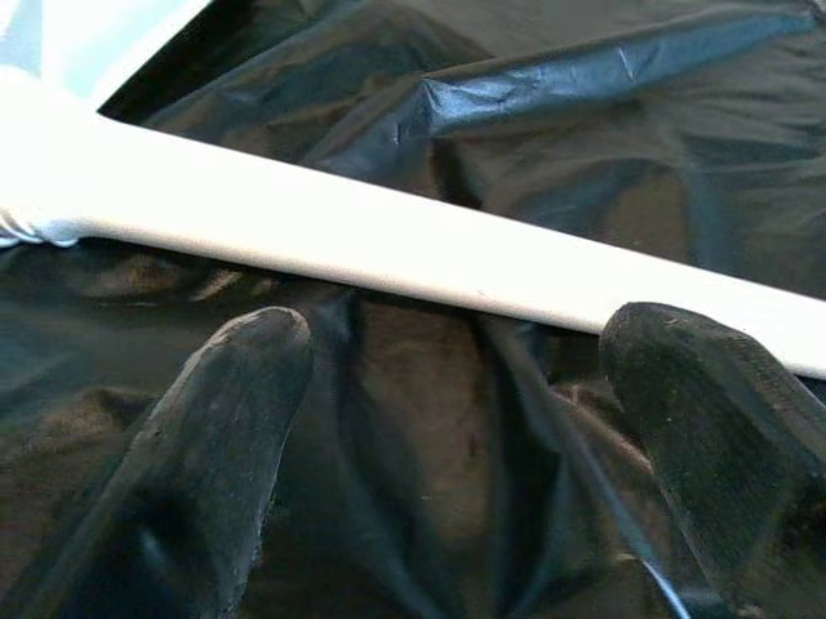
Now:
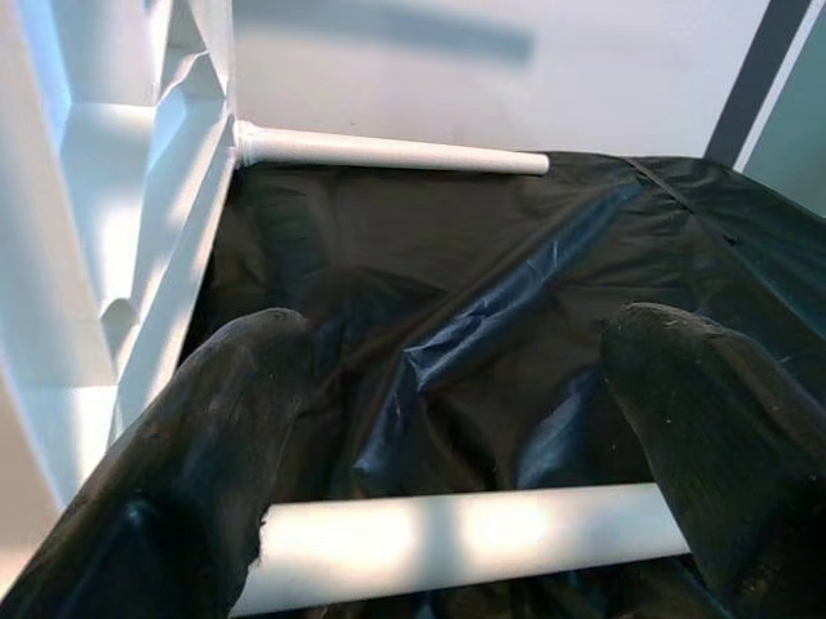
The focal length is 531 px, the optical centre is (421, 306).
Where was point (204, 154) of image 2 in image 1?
out of view
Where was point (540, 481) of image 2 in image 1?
hidden
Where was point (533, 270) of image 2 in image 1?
[623, 64]
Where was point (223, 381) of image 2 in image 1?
on the gripper
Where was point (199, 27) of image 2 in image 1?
out of view
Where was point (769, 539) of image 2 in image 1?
on the gripper
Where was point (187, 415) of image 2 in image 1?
on the gripper
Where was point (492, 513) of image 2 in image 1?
[439, 219]
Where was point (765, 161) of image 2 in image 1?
out of view
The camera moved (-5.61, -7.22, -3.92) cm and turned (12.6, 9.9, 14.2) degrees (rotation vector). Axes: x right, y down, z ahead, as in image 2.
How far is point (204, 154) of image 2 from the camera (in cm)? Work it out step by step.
Same point in image 1: out of view, so can't triangulate
Estimated depth ≈ 41.3 cm
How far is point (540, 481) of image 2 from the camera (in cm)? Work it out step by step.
Same point in image 1: hidden, so can't triangulate
Estimated depth ≈ 26.7 cm
